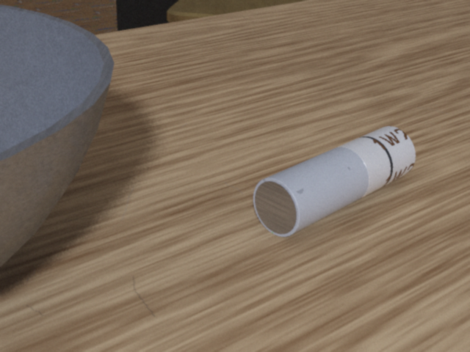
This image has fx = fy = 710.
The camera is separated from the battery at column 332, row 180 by 24.4 centimetres.
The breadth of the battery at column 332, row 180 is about 2.0 centimetres.
